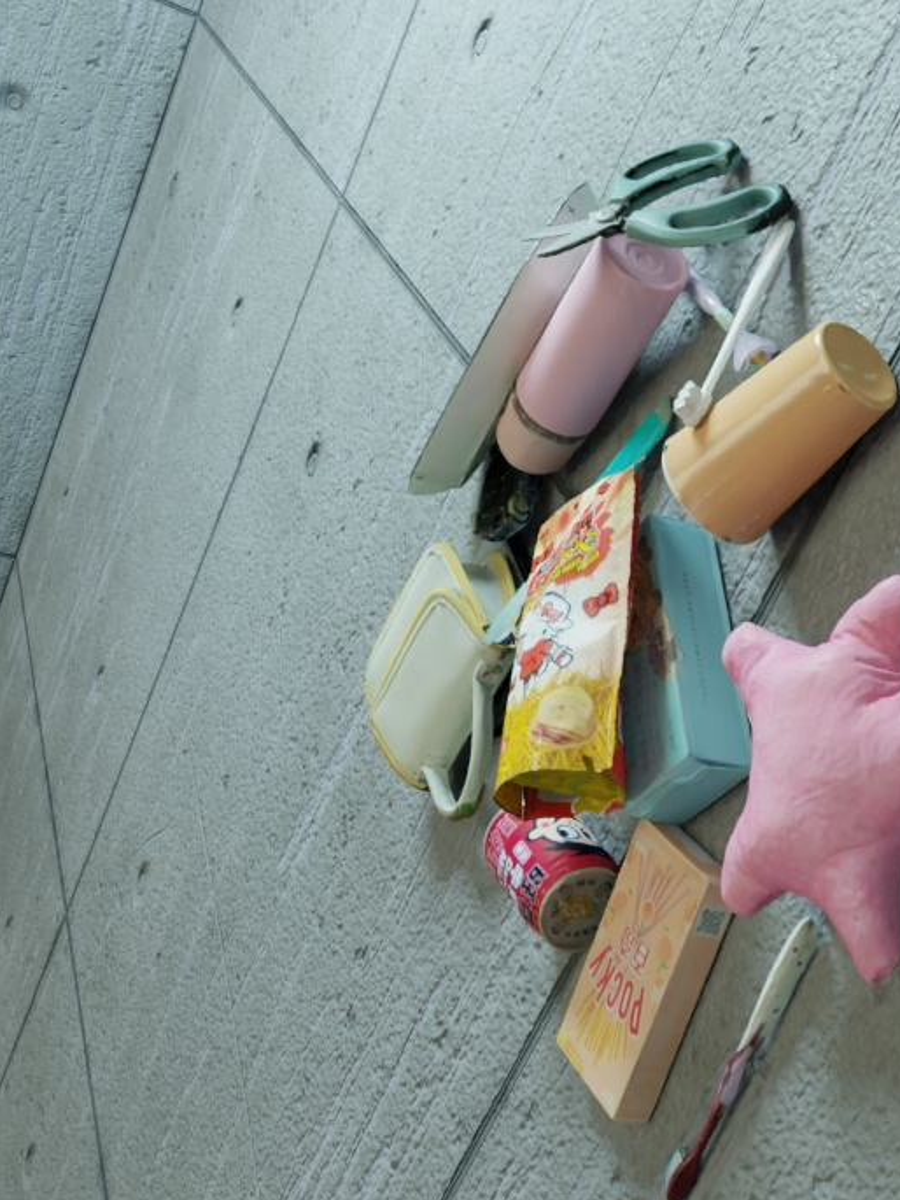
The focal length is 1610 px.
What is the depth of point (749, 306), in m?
0.94
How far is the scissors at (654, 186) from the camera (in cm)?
100.8
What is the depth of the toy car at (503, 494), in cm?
120.1
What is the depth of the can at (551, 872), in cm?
100.8
